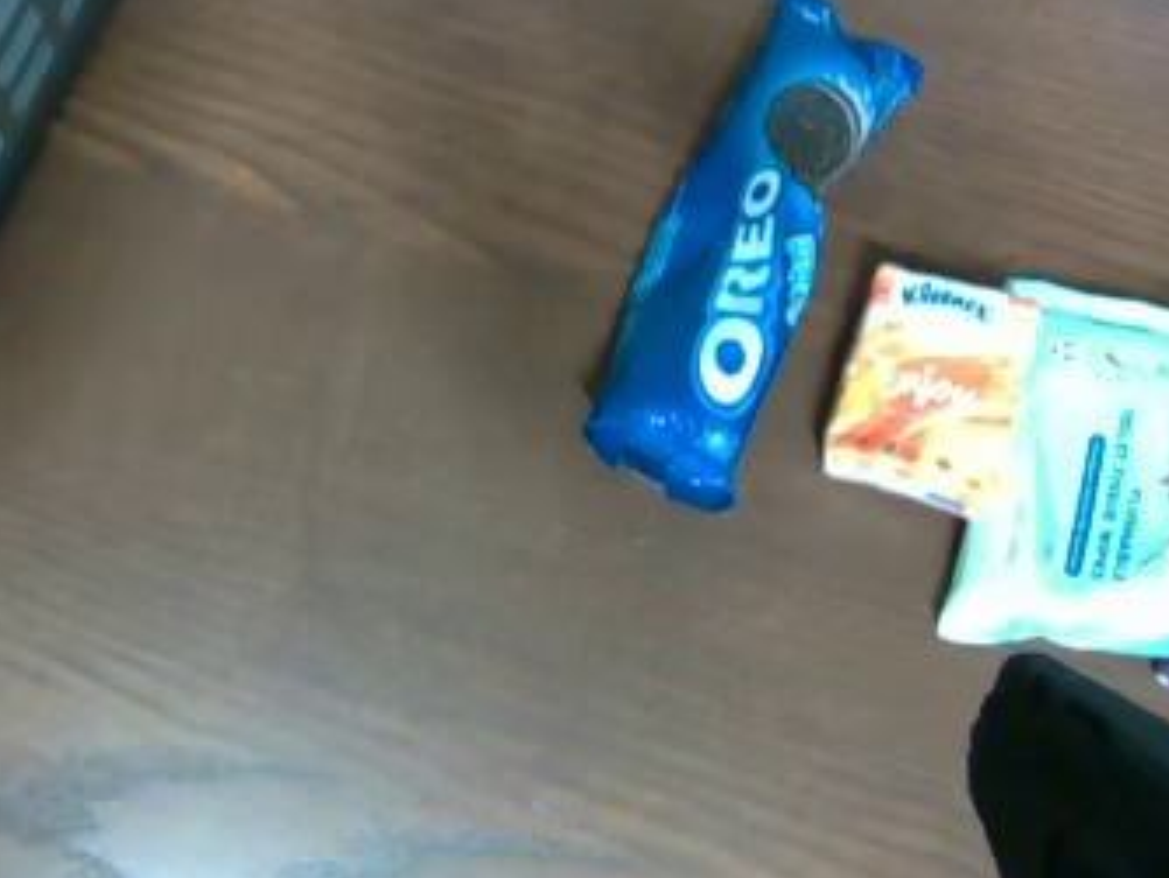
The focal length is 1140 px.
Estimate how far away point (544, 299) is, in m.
0.409
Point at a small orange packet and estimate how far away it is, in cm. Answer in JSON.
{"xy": [946, 334], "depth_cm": 37.0}
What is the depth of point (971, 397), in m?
0.363
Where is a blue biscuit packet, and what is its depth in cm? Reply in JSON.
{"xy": [719, 292], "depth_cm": 37.9}
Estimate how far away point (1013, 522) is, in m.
0.359
